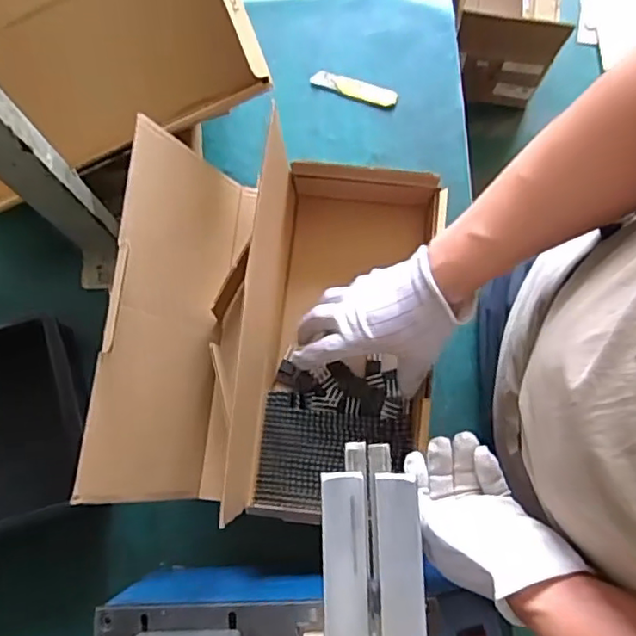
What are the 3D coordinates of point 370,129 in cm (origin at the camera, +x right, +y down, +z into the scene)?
(6.3, -22.7, 74.5)

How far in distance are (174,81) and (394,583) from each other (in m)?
0.671

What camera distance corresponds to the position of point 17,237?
72.0cm

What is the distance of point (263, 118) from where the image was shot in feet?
2.441

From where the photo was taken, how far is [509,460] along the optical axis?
524 millimetres

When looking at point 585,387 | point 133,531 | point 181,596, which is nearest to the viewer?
point 585,387

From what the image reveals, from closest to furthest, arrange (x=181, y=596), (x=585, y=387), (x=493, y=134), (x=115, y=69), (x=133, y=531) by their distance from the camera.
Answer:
(x=585, y=387), (x=181, y=596), (x=133, y=531), (x=115, y=69), (x=493, y=134)

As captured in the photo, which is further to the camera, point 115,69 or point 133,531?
point 115,69

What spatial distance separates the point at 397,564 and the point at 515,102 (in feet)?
4.699

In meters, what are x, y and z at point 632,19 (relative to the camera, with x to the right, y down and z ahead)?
(0.814, -0.773, 1.623)

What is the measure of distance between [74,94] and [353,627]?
0.641 meters

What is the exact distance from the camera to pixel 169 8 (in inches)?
27.34

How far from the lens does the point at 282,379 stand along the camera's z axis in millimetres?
620

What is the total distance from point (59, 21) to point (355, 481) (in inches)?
21.94

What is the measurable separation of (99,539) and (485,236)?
487 millimetres

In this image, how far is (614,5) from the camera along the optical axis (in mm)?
1625

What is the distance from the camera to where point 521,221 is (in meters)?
0.460

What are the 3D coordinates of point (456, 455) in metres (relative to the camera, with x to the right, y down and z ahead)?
(0.113, 0.113, 0.498)

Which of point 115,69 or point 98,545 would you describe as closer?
point 98,545

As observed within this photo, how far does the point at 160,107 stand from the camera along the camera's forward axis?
797mm

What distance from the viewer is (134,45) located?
2.306 ft

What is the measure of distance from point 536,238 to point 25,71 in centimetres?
54.2

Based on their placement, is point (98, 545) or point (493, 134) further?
point (493, 134)
